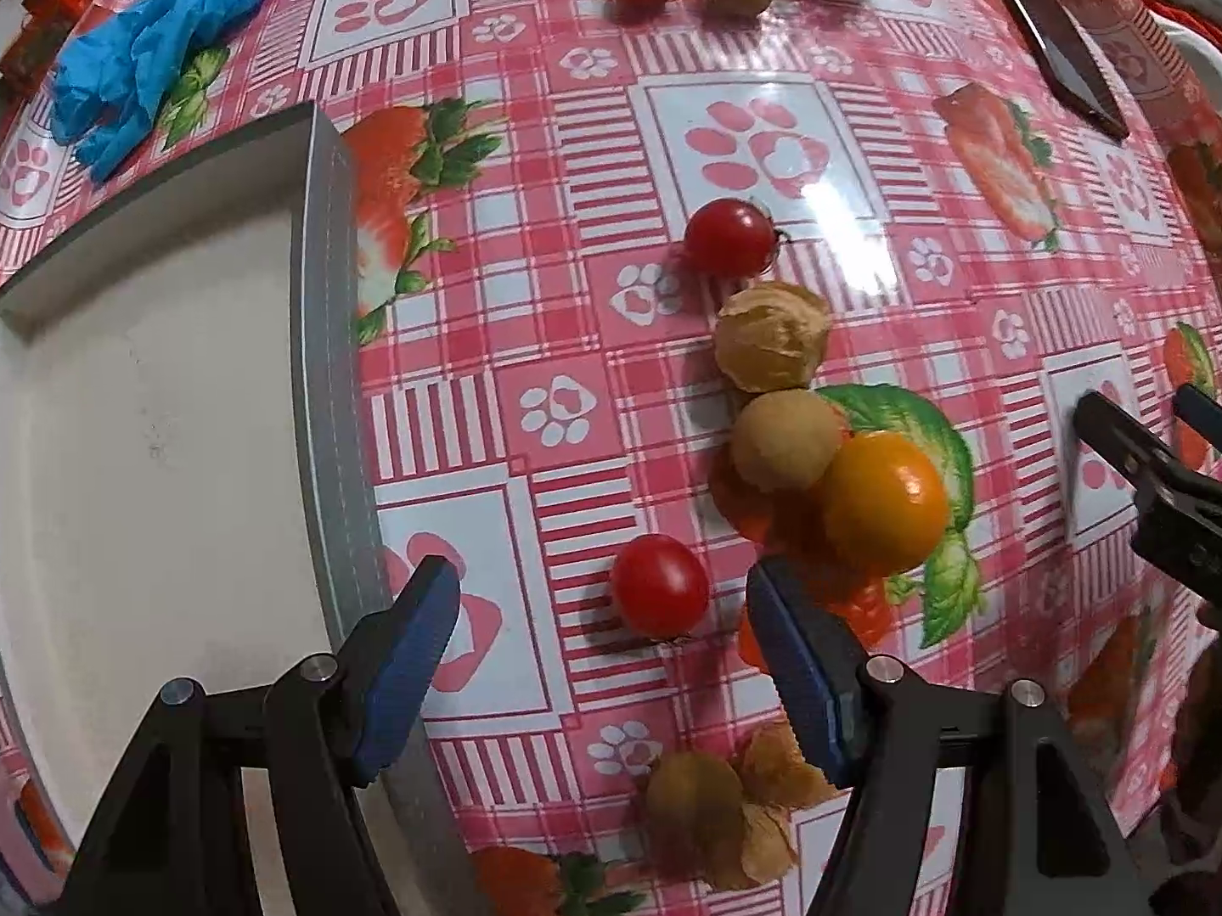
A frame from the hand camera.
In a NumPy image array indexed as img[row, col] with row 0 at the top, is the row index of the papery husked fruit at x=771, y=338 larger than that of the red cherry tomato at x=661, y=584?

no

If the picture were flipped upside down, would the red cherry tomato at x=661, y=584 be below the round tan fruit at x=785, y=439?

no

